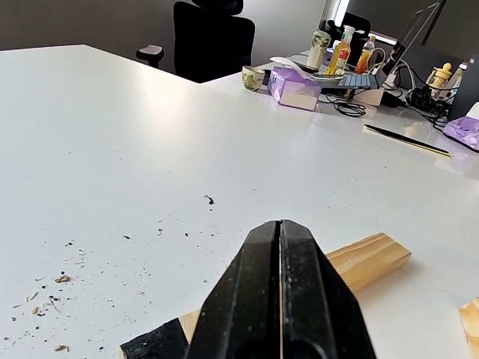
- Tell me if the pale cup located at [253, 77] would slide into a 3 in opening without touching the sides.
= yes
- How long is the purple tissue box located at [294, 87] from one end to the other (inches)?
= 5.3
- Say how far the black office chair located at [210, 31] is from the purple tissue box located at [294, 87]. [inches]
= 48.3
